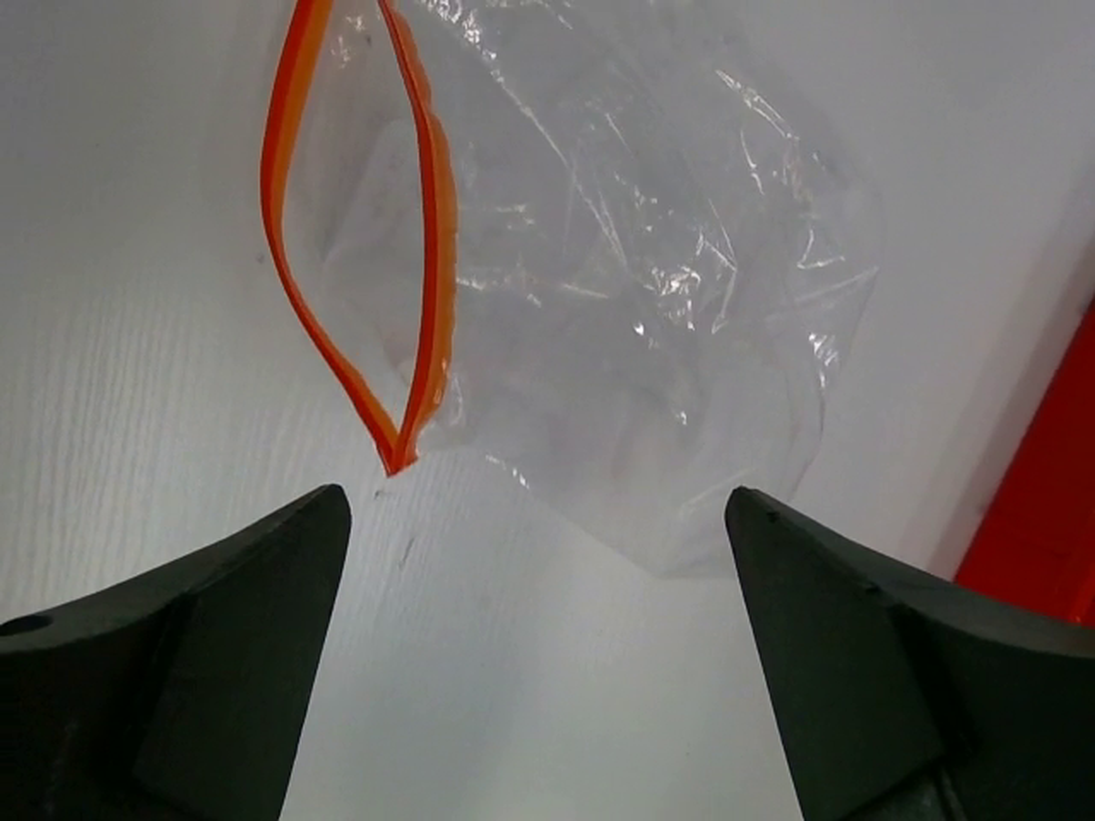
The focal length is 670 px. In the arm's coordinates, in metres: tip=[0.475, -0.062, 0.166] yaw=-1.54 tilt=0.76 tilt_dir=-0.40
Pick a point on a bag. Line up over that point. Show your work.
Bag: at (565, 257)
Where the gripper would land: (414, 399)
Gap right in the image ≈ 0.068 m
Gap up in the image ≈ 0.062 m
Image right, in the arm's axes = (cos(yaw), sin(yaw)) = (cos(-1.54), sin(-1.54)) = (0.031, -1.000)
Image up, in the arm's axes = (-sin(yaw), cos(yaw)) = (1.000, 0.031)
Move = gap right × image right + gap up × image up = 0.068 × (0.031, -1.000) + 0.062 × (1.000, 0.031) = (0.064, -0.066) m
New position = tip + move = (0.475, -0.062) + (0.064, -0.066) = (0.539, -0.128) m
Distance to move = √(0.064² + (-0.066)²) = 0.092 m
Lined up to begin with (within 0.02 m)? 0.092 ≥ 0.02, so no
